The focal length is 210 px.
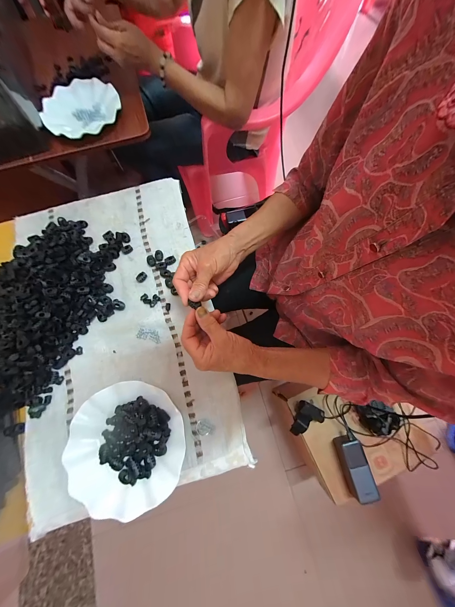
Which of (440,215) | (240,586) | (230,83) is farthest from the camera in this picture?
(240,586)

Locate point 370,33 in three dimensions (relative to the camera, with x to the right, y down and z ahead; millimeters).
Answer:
(1038, -1957, 1522)

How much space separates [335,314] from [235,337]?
0.157 m

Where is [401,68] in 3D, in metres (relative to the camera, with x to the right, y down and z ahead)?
(0.145, -0.195, 0.174)

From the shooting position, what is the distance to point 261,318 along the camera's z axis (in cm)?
53.7

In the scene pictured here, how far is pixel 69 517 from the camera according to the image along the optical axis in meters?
0.324

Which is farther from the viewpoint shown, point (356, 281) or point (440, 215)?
point (356, 281)

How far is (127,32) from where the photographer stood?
1.442 ft

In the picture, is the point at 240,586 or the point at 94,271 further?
the point at 240,586

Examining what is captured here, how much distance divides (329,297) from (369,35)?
2449mm

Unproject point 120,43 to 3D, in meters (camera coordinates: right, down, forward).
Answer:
(-0.227, -0.550, 0.445)

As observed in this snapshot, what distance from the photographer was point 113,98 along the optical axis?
507mm

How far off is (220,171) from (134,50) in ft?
1.142

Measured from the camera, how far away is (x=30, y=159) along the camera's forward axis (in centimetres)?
48.6

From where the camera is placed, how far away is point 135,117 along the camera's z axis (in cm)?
51.3

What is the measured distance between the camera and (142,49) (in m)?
0.472

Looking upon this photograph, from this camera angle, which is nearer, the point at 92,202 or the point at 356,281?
the point at 356,281

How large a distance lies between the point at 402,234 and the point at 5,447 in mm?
621

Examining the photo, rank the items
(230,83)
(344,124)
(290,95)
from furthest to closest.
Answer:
1. (290,95)
2. (230,83)
3. (344,124)

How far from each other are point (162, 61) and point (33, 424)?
0.784 m

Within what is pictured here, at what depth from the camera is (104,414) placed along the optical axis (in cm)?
34.9

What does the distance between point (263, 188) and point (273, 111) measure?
39.7 cm

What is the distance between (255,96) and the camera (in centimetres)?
51.0
